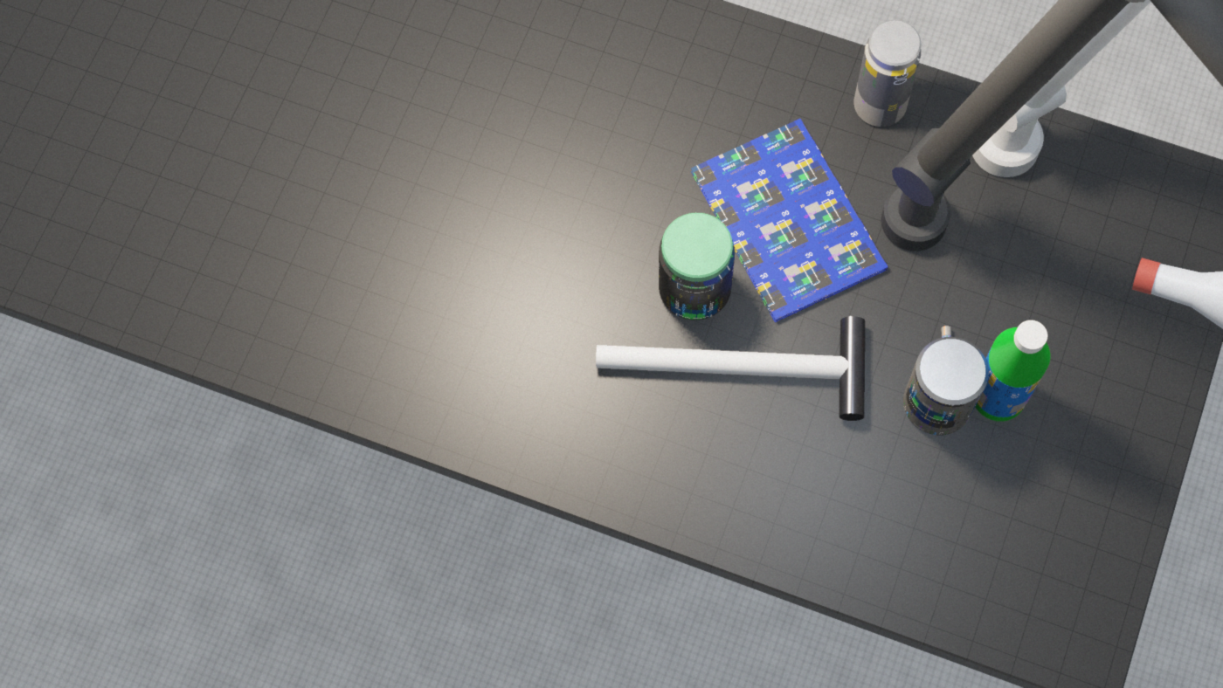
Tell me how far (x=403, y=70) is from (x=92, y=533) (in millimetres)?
1115

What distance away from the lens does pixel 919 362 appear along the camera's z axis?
188.7 centimetres

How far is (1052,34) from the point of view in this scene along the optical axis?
1.54 m

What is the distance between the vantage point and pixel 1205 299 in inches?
65.15

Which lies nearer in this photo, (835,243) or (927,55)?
(835,243)

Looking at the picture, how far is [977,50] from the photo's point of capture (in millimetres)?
3140

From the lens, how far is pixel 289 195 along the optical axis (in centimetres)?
208.8

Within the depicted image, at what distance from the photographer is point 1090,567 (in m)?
1.92

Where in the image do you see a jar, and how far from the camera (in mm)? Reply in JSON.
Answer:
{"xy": [695, 266], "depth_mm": 1914}

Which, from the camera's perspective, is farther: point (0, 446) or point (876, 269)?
point (0, 446)

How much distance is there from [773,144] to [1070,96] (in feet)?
3.91

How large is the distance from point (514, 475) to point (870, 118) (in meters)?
0.57

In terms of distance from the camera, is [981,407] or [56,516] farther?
[56,516]

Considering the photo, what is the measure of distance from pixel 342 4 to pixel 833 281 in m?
0.67

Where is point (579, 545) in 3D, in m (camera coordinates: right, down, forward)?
(-0.049, 0.311, 2.856)

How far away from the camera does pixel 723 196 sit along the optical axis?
2.06 metres

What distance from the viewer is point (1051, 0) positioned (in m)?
3.17

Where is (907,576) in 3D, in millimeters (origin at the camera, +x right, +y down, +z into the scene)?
(307, 242, 1920)
